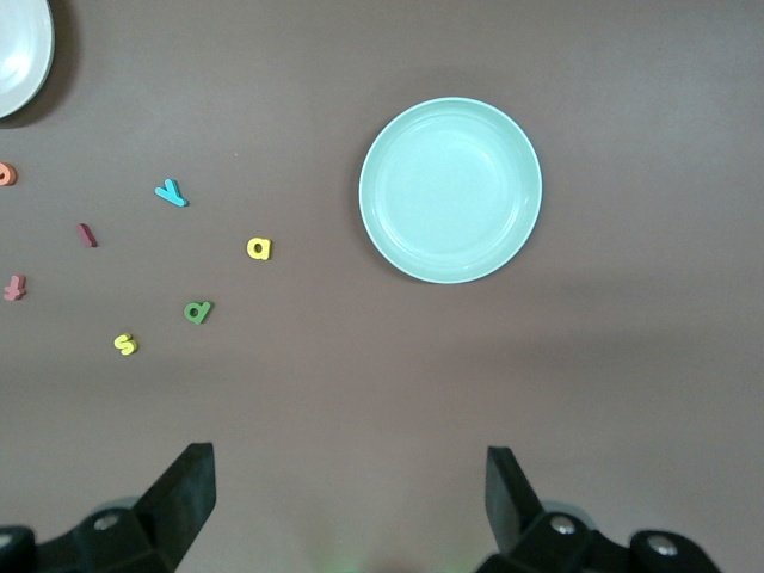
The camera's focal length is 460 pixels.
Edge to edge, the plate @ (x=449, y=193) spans 19.7 centimeters.
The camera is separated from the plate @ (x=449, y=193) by 52.1 centimeters.
